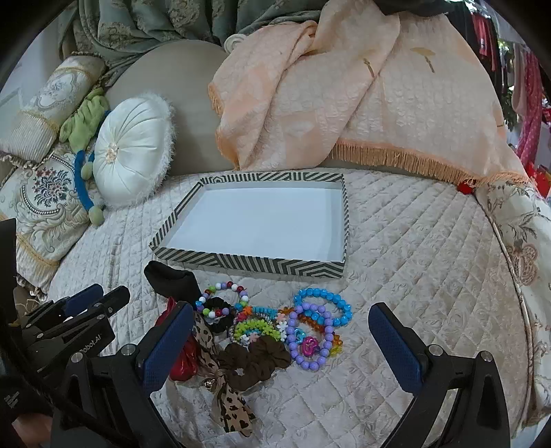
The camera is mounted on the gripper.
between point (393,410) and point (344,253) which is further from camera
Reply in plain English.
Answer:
Comparing point (393,410) with point (344,253), the object at greater depth is point (344,253).
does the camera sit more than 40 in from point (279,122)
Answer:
No
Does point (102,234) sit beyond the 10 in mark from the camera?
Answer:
Yes
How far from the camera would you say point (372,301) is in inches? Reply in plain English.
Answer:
Measured from the camera, point (372,301) is 9.7 in away.
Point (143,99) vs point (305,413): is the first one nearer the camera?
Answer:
No
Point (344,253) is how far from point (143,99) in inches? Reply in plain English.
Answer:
The distance from point (143,99) to point (344,253) is 28.1 in.
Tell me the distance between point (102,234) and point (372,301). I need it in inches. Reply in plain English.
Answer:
Going straight from point (102,234) to point (372,301) covers 27.3 in.
